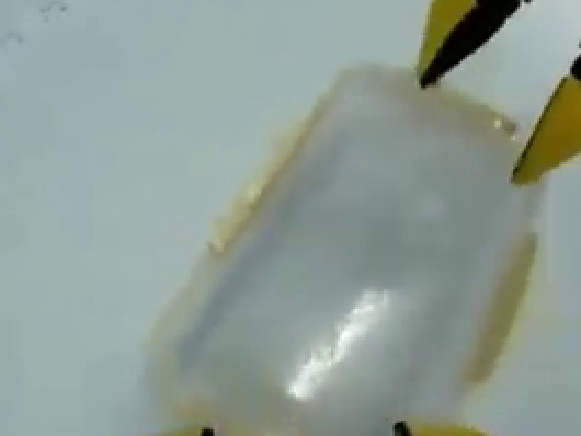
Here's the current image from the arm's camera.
**What's the range from the camera to the container at (x=349, y=279)?**
It's roughly 23.4 cm from the lens.

**Say the depth of the spot at (x=384, y=104).**
Roughly 28.0 cm from the viewpoint.

**Depth-wise, the spot at (x=365, y=336) or the spot at (x=264, y=139): which comes first?**
The spot at (x=365, y=336) is closer to the camera.

